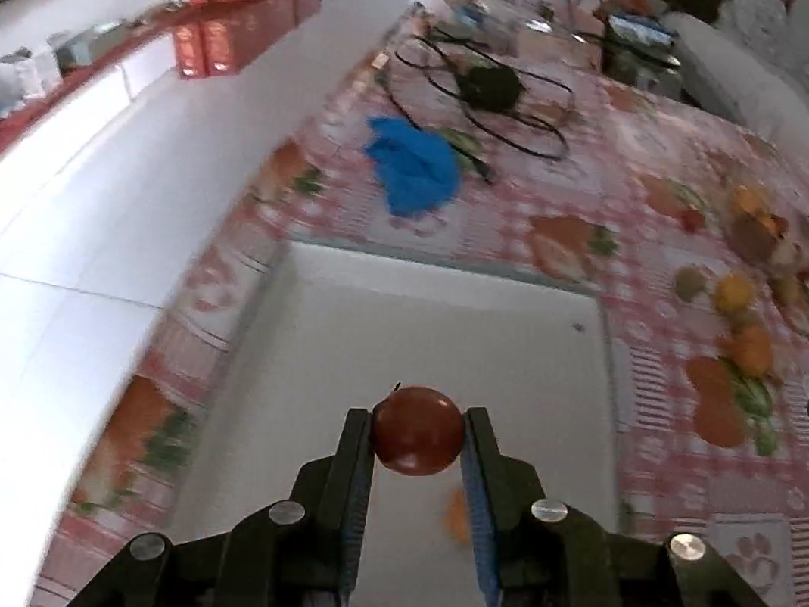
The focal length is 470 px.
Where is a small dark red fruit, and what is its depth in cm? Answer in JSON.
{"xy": [415, 424], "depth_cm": 10.9}
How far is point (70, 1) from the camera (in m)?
1.17
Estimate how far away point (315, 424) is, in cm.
24.1
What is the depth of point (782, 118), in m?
1.10
